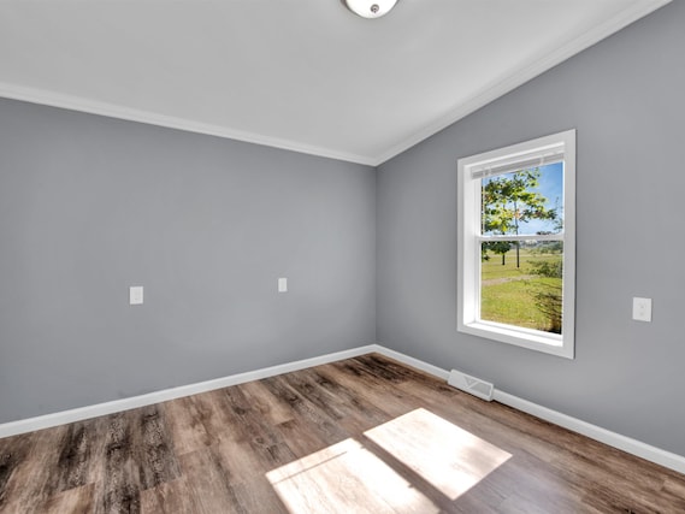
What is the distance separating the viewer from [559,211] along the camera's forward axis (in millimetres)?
2346

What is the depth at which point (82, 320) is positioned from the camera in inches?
90.8

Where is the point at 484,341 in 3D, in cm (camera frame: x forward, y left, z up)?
(265, -121, -72)

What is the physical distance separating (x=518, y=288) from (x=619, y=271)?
75 cm

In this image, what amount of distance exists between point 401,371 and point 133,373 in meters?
2.36

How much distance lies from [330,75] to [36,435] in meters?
3.14

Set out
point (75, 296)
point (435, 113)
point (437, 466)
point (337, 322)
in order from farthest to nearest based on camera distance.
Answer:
point (337, 322) → point (435, 113) → point (75, 296) → point (437, 466)

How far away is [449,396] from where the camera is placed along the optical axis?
2.63m

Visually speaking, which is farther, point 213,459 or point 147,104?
point 147,104

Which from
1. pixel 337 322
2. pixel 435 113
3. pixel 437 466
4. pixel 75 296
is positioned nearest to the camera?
pixel 437 466

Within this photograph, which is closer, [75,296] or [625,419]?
[625,419]

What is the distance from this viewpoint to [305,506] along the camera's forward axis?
4.99 feet

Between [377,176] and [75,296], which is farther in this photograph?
[377,176]

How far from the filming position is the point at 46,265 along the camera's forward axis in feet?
7.22

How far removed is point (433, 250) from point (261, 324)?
1829mm

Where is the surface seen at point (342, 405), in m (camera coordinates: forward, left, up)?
(2.52, 0.00, -1.19)

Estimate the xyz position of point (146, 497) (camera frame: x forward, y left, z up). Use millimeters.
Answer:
(1590, 983, -1208)

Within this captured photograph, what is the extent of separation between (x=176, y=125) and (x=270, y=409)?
2.43m

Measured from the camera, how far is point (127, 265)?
245 centimetres

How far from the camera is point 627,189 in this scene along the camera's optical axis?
190 centimetres

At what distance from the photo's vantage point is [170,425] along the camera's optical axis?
2238 millimetres

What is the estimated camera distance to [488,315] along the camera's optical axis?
2823 millimetres

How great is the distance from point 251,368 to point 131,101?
2395 mm
